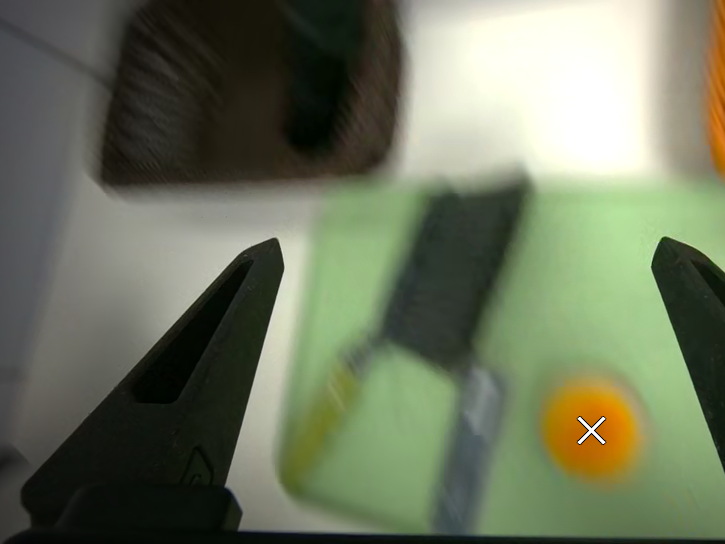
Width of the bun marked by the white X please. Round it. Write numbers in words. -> six centimetres
